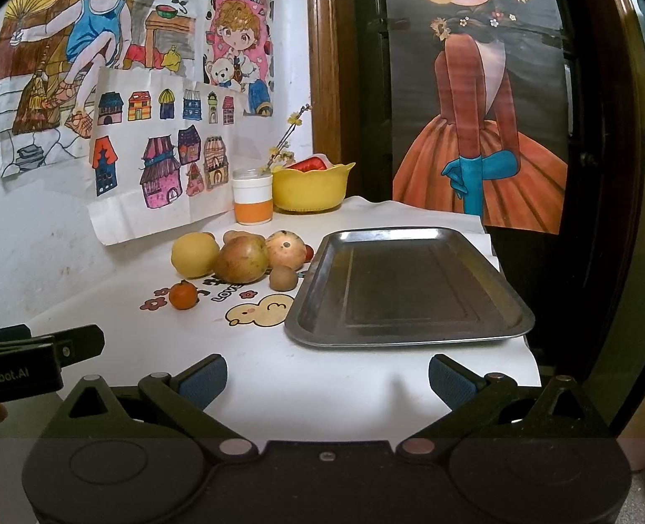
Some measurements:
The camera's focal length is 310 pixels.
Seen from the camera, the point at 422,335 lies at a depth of 21.9 centimetres.
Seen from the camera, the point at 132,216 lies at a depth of 39.0 centimetres.
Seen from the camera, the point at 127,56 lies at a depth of 31.9 centimetres.
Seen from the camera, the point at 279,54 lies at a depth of 69.1 centimetres.
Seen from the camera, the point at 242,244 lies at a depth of 32.2 centimetres.
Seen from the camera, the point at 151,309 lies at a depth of 28.7 centimetres.
